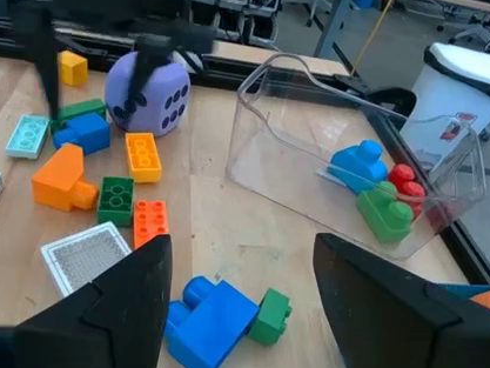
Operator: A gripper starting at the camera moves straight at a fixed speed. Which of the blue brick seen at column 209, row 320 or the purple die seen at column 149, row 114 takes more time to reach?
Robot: The purple die.
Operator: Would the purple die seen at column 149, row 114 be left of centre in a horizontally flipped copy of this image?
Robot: No.
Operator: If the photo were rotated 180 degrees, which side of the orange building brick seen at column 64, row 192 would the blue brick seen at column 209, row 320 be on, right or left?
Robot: Left.
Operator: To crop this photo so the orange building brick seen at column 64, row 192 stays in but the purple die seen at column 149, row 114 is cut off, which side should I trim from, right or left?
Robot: Right.
